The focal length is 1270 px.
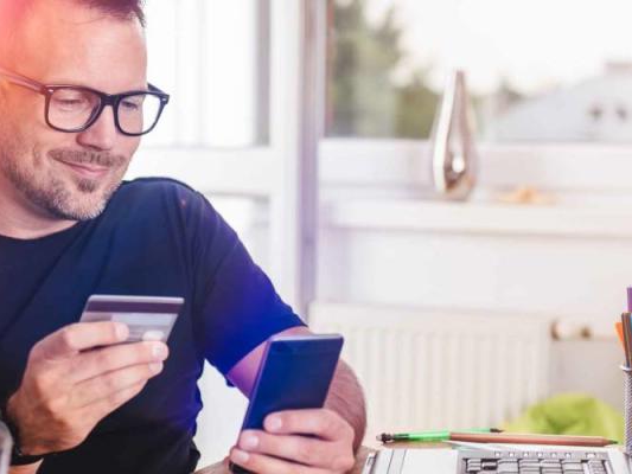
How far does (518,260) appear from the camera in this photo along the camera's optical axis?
8.92 ft

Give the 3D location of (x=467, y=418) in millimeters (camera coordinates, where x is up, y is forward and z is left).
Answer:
(-378, 2640, -315)

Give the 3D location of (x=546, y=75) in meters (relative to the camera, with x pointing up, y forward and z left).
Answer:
(0.36, 2.85, -0.52)

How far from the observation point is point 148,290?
1644mm

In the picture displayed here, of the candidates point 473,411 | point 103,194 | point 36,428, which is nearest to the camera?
point 36,428

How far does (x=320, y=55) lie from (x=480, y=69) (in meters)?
0.37

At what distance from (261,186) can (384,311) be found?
0.37 meters

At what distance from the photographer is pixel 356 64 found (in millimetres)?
3017

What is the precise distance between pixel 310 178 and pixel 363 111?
357 millimetres

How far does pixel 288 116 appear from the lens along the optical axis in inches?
104

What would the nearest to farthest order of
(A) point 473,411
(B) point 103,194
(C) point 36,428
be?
(C) point 36,428, (B) point 103,194, (A) point 473,411

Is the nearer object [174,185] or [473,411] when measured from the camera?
[174,185]

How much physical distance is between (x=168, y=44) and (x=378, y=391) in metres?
0.90

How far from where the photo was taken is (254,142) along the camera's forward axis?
289 centimetres

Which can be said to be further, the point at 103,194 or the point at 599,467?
the point at 103,194

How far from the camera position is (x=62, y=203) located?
60.4 inches

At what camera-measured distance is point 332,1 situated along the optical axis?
9.75 feet

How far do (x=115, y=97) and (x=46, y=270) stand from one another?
22 cm

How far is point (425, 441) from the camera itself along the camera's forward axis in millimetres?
1441

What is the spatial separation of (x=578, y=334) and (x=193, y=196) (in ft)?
3.81

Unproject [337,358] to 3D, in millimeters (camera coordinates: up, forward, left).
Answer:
(-118, 1239, -21)

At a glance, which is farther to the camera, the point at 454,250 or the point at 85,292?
the point at 454,250

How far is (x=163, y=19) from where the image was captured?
284cm
